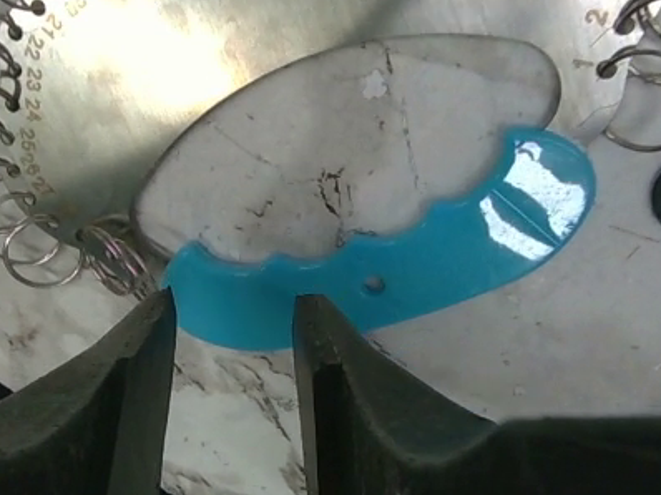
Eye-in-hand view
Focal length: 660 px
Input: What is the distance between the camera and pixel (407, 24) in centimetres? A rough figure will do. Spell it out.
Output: Fifteen centimetres
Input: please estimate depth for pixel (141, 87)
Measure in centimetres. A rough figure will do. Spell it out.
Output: Seventeen centimetres
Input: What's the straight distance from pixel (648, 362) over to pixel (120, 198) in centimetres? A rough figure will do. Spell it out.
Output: Fifteen centimetres
